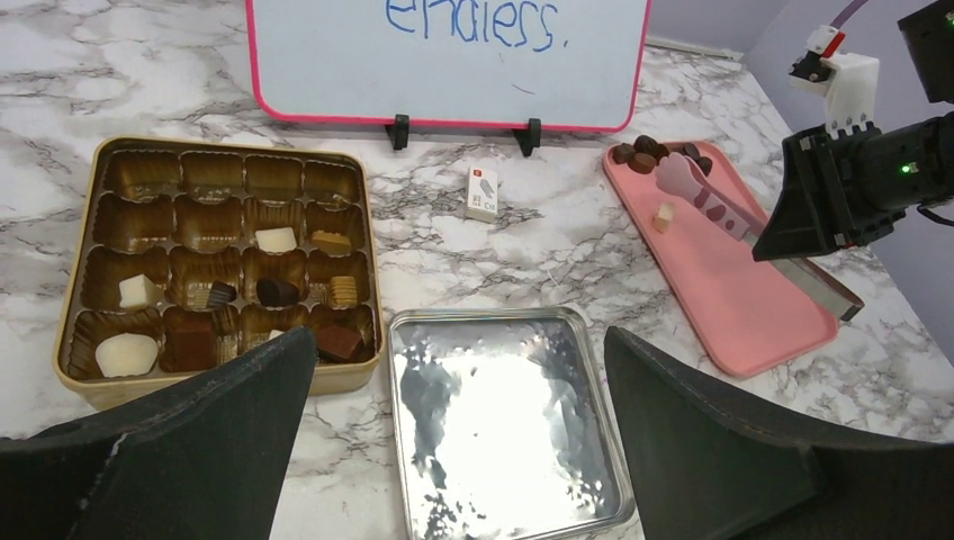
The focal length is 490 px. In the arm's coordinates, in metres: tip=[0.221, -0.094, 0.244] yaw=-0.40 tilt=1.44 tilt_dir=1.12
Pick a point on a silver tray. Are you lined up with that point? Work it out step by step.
Silver tray: at (511, 464)
Going straight down, the gripper lands at: (358, 474)
Gap right in the picture ≈ 0.114 m
Gap up in the picture ≈ 0.012 m
Picture right, in the arm's axes = (cos(yaw), sin(yaw)) = (cos(-0.40), sin(-0.40)) = (0.921, -0.389)
Picture up, in the arm's axes = (-sin(yaw), cos(yaw)) = (0.389, 0.921)
Move = gap right * picture right + gap up * picture up = 0.114 * (0.921, -0.389) + 0.012 * (0.389, 0.921) = (0.110, -0.033) m
New position = tip + move = (0.221, -0.094) + (0.110, -0.033) = (0.331, -0.127) m
Distance to move = sqrt(0.110^2 + (-0.033)^2) = 0.115 m
Lined up (within 0.02 m)? 0.115 >= 0.02, so no
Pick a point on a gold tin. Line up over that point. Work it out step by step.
Gold tin: at (183, 196)
Going straight down, the gripper lands at: (358, 474)
Gap right in the picture ≈ -0.147 m
Gap up in the picture ≈ 0.163 m
Picture right, in the arm's axes = (cos(yaw), sin(yaw)) = (cos(-0.40), sin(-0.40)) = (0.921, -0.389)
Picture up, in the arm's axes = (-sin(yaw), cos(yaw)) = (0.389, 0.921)
Move = gap right * picture right + gap up * picture up = -0.147 * (0.921, -0.389) + 0.163 * (0.389, 0.921) = (-0.072, 0.207) m
New position = tip + move = (0.221, -0.094) + (-0.072, 0.207) = (0.149, 0.113) m
Distance to move = sqrt((-0.072)^2 + 0.207^2) = 0.219 m
Lined up already (within 0.02 m)? 0.219 >= 0.02, so no
